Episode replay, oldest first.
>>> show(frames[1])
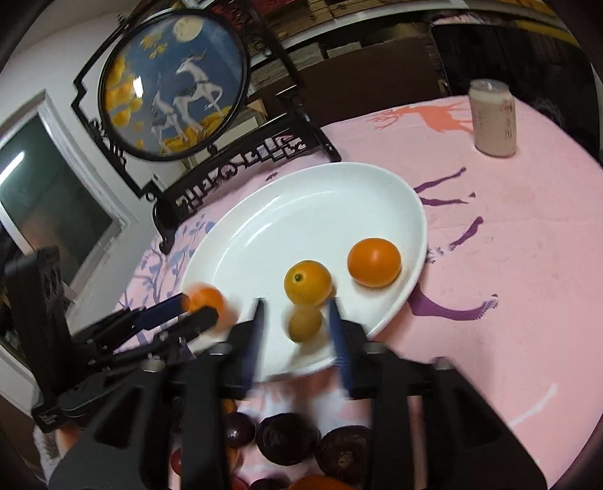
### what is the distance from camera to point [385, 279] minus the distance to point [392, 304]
0.8in.

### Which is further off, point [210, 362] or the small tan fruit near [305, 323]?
The small tan fruit near [305, 323].

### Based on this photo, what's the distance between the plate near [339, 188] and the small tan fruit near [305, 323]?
6.9in.

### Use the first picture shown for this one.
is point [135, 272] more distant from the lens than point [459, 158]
Yes.

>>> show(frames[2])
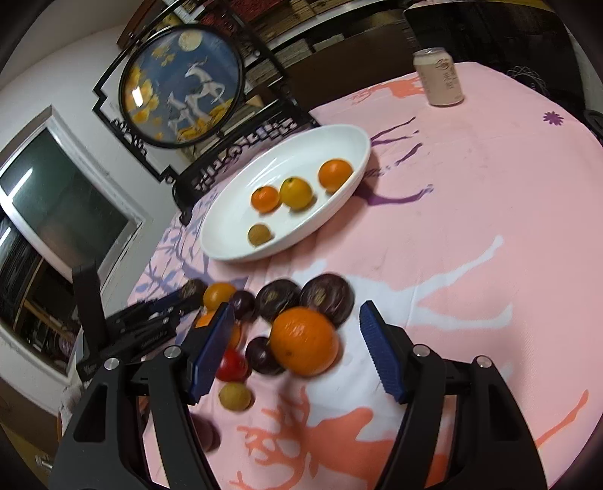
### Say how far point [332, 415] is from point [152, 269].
20.4in.

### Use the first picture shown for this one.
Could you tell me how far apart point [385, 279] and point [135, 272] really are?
20.4in.

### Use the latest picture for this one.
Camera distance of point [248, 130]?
18.4in.

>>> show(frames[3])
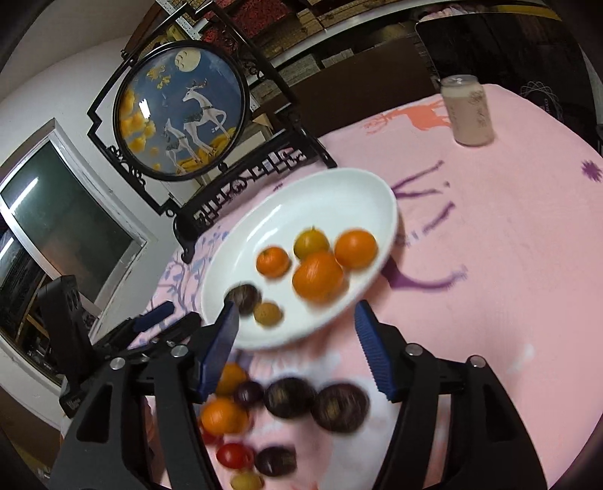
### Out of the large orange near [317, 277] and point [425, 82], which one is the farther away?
Point [425, 82].

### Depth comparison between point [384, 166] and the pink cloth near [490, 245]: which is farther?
Point [384, 166].

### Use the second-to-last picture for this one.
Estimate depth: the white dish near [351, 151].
10.8in.

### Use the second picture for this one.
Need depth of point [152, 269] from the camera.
18.7in.

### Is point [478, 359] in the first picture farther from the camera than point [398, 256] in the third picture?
No.

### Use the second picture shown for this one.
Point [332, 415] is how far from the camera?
4.5in.

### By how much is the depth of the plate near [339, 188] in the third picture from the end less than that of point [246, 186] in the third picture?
8.6in.

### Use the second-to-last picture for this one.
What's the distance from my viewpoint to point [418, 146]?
9.0in.

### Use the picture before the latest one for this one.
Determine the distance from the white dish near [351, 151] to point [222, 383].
11.6in.

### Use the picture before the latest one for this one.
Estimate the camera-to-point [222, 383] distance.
6.7in.

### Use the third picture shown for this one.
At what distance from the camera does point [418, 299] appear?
6.4in.

